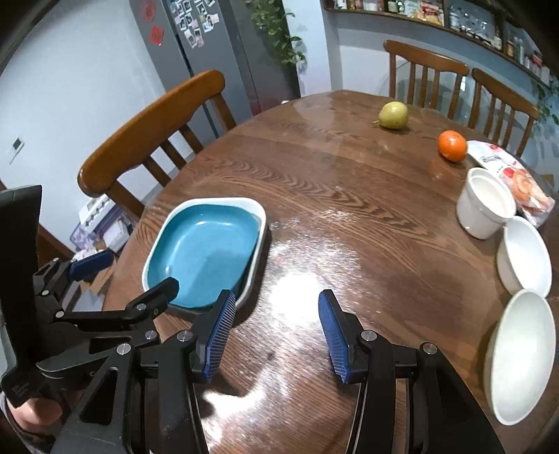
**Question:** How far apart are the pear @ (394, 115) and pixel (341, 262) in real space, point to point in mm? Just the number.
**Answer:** 305

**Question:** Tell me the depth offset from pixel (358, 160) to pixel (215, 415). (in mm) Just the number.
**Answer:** -152

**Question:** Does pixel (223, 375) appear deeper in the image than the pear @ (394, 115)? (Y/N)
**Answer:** N

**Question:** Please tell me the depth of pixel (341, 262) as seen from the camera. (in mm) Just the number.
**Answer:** 223

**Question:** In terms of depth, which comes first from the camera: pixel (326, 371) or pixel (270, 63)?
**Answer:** pixel (326, 371)

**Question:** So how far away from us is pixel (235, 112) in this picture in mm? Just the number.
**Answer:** 1100

